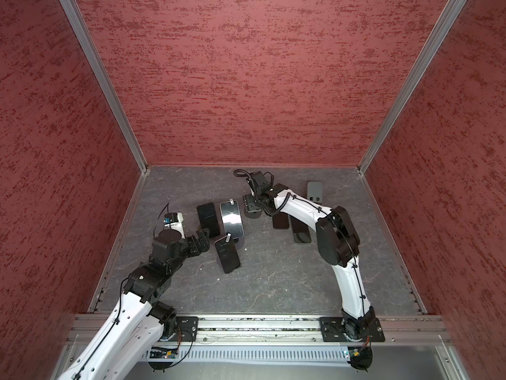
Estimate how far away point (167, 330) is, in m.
0.664
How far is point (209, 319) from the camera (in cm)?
78.9
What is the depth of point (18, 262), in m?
0.570
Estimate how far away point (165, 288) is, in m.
0.559
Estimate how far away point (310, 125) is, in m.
1.063
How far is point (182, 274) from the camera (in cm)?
87.0
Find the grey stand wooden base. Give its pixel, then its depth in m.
(314, 188), 1.038 m
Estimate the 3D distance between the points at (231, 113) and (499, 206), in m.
0.914
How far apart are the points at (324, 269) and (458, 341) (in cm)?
43.0
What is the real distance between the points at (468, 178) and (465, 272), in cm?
28.4
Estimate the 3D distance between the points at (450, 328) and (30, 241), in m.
1.283
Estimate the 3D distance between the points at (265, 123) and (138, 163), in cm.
70.0
